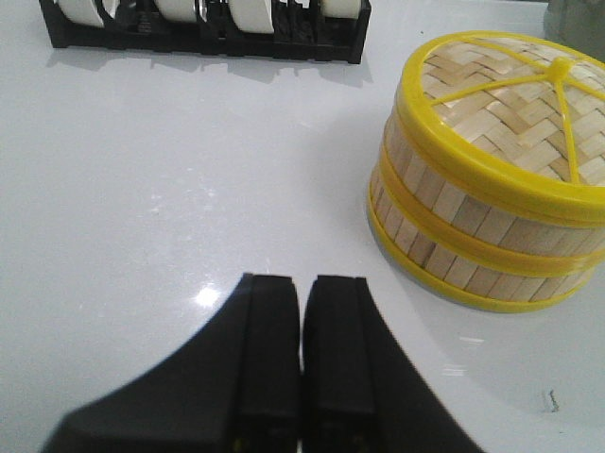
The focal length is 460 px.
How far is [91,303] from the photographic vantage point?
0.363m

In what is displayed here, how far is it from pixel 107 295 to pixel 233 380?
1.087ft

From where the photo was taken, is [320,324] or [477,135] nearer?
[320,324]

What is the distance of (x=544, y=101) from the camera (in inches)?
13.28

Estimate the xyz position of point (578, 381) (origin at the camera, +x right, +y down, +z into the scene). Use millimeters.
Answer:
(213, 137, 361)

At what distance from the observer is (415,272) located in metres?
0.406

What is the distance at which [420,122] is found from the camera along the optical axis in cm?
33.9

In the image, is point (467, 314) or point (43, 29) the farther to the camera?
point (43, 29)

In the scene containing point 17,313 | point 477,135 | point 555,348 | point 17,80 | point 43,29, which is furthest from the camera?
point 43,29

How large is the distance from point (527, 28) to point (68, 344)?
79.3cm

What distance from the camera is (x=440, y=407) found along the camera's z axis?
7.4 centimetres

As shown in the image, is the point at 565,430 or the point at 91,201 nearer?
the point at 565,430

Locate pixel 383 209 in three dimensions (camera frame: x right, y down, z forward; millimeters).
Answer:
(73, 4, 420)

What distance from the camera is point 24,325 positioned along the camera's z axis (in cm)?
34.6

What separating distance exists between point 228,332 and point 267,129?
1.507 ft

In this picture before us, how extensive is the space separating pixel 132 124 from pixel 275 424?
49.4 centimetres

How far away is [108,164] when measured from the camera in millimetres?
466

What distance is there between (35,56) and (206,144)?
268 mm

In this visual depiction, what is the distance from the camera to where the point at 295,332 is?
0.091 meters

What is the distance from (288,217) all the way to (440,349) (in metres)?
0.176

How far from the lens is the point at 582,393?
0.355m

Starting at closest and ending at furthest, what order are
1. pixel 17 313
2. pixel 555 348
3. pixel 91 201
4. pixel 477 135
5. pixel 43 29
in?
1. pixel 477 135
2. pixel 17 313
3. pixel 555 348
4. pixel 91 201
5. pixel 43 29

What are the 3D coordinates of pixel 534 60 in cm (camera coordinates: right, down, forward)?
(18.3, -11.5, 37.0)
